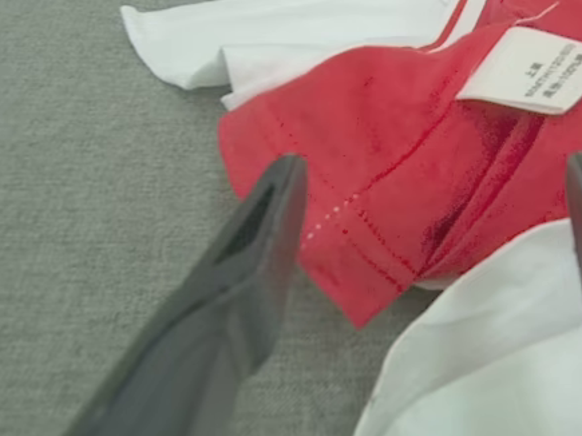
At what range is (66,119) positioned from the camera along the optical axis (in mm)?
221

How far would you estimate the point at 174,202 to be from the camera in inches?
7.75

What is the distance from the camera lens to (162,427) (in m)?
0.071

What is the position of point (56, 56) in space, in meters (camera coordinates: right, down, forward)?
(-0.082, -0.058, 0.246)

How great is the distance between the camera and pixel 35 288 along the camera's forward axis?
0.581 feet

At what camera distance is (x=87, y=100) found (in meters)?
0.228

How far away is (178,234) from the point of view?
0.189 metres

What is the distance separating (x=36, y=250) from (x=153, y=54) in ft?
0.300

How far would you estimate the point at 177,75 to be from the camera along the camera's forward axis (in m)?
0.236

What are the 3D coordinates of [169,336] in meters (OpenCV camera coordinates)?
(-0.013, 0.013, 0.079)

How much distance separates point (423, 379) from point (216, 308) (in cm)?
6.6

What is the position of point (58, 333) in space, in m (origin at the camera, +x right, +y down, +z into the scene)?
(-0.054, 0.027, 0.169)

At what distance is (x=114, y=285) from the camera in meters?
0.177

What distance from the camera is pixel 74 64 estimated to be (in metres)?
0.243
